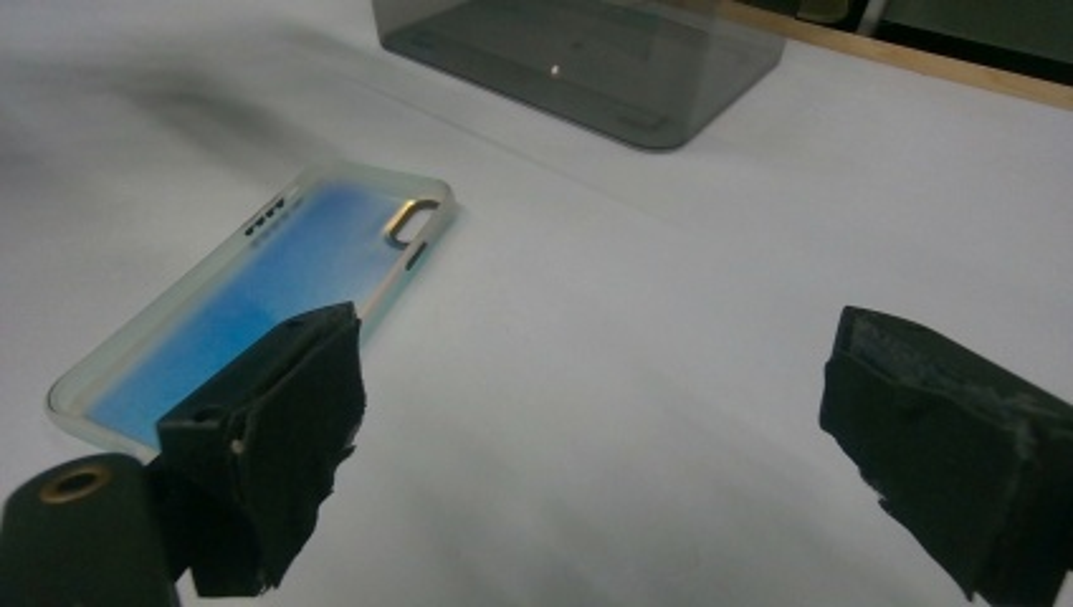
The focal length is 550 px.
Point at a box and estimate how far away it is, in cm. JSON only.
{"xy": [583, 51], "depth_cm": 26.7}
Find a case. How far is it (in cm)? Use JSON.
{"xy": [279, 279], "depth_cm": 21.4}
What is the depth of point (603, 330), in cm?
19.9
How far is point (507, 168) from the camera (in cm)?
26.9
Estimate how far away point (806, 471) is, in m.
0.163
